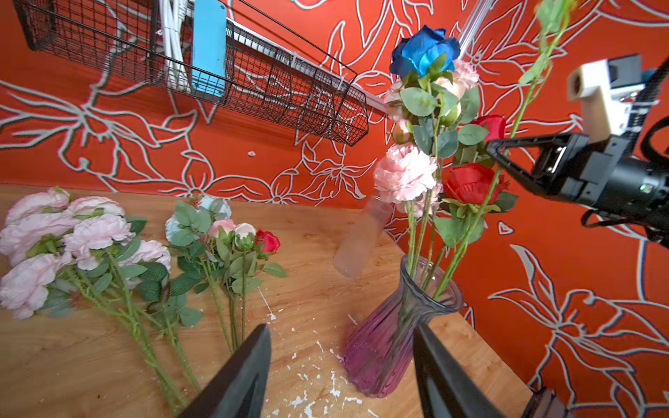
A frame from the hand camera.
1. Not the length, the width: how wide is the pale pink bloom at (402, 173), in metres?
0.072
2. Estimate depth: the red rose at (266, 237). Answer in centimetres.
53.8
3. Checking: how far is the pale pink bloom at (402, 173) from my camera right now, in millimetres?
263
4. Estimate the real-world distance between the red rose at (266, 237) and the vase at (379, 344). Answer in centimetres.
31.8
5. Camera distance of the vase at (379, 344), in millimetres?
366
